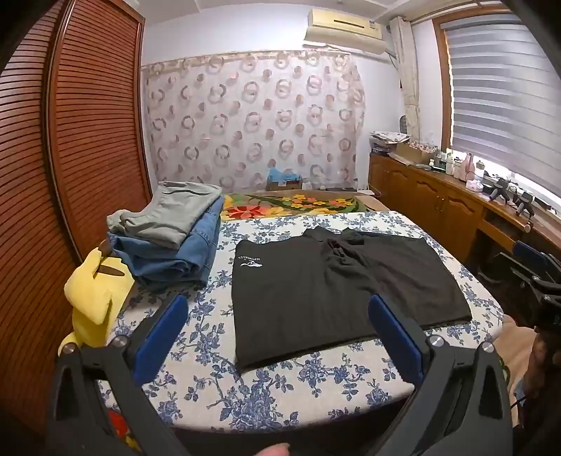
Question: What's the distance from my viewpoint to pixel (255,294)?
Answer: Maybe 320 millimeters.

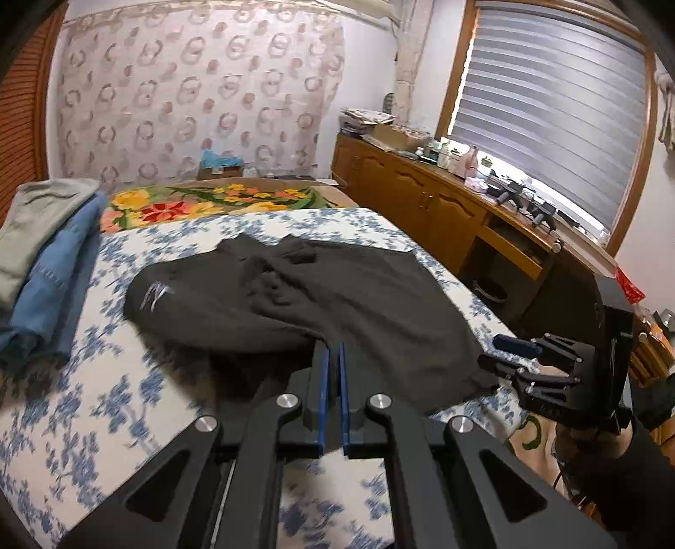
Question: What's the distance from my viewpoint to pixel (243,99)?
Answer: Maybe 1557 millimeters.

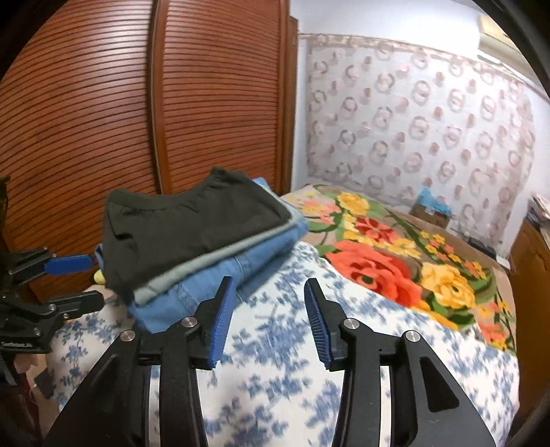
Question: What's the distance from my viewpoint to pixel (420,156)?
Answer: Maybe 1376 millimeters.

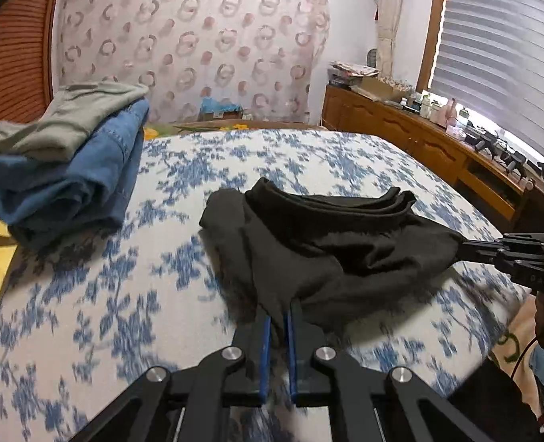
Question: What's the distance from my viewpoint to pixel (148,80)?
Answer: Maybe 1541 millimeters.

